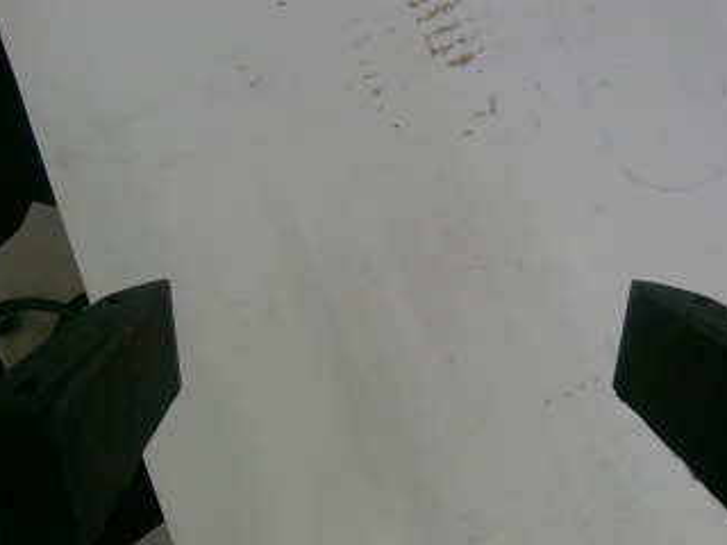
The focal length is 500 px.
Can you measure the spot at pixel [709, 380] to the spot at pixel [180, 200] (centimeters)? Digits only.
24.6
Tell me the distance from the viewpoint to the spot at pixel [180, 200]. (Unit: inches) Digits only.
10.3
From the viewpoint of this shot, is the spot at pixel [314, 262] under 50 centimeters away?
yes
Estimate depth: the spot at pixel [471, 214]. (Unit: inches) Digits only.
10.9
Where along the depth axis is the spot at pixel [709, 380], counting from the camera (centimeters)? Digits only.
7.5
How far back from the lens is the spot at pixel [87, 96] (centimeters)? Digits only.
26.5
